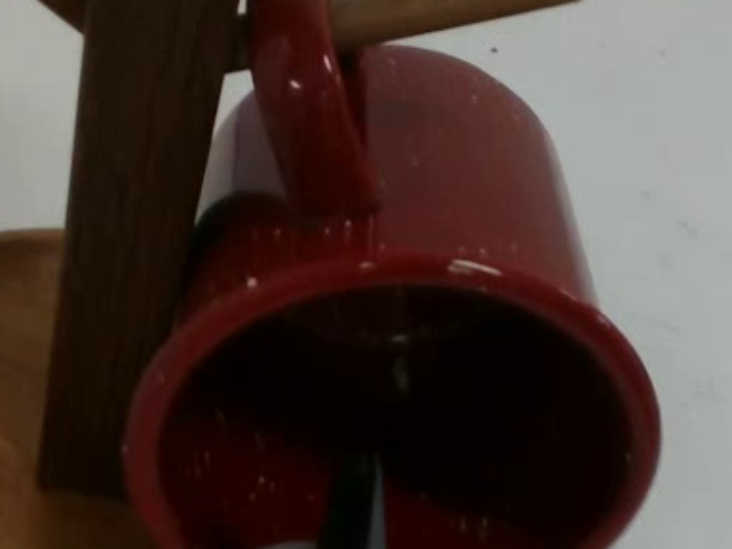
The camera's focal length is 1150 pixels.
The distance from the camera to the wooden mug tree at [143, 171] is 8.1in.
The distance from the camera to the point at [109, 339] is 9.2in.
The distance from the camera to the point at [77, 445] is 10.1in.
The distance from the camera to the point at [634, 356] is 7.6in.
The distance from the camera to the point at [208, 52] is 7.5in.
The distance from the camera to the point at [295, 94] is 7.4in.
